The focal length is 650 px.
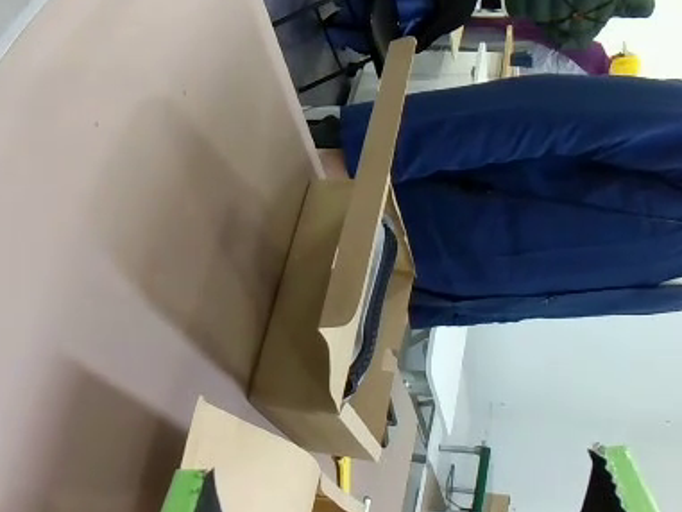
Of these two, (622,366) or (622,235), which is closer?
(622,235)

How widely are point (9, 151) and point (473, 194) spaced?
69.5 cm

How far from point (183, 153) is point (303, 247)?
201mm

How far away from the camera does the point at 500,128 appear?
81.6 cm

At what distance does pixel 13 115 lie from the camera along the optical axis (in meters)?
0.29

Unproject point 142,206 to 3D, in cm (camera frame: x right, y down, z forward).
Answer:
(-12.5, -3.2, 39.6)

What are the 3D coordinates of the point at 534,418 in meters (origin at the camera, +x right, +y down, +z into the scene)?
(1.214, 1.010, 3.867)

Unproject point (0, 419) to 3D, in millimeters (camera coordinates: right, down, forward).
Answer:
(-171, 78, 286)

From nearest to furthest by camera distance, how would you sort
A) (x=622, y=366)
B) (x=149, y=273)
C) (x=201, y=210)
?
(x=149, y=273) → (x=201, y=210) → (x=622, y=366)

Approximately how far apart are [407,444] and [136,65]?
39.06 inches

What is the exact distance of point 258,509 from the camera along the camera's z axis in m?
0.38

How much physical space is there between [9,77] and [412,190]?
0.69 m

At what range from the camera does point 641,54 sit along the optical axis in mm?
3169

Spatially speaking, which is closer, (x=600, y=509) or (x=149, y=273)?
(x=600, y=509)

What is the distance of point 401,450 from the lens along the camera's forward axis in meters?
1.19

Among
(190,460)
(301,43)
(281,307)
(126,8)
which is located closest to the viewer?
(190,460)

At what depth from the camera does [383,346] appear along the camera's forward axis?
2.438 ft

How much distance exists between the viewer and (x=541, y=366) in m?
3.56

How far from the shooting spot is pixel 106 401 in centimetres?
36.9

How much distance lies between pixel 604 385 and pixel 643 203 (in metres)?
3.05

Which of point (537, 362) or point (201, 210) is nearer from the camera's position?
point (201, 210)

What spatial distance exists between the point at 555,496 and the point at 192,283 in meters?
3.68

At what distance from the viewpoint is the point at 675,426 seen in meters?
3.58
